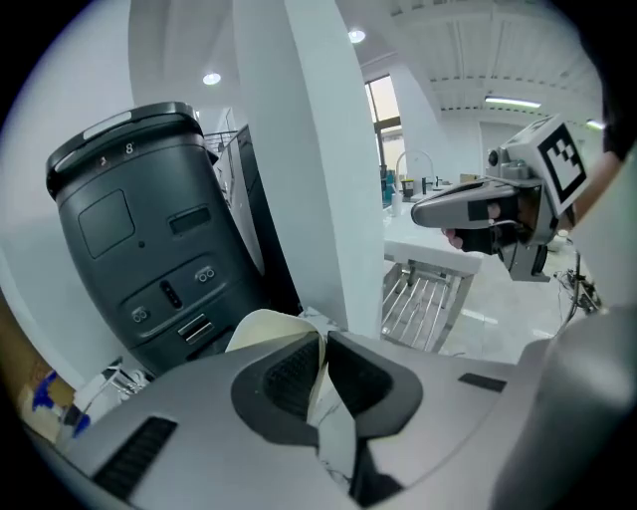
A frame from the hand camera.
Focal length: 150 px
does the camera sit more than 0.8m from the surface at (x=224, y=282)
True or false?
False.
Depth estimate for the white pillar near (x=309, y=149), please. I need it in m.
0.216m.
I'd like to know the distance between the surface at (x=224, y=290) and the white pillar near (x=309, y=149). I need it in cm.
46.0cm.
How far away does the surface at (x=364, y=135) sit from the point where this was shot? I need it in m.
0.271m.
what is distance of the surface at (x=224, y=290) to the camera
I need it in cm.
43.1cm.
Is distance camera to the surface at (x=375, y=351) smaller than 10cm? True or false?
True.
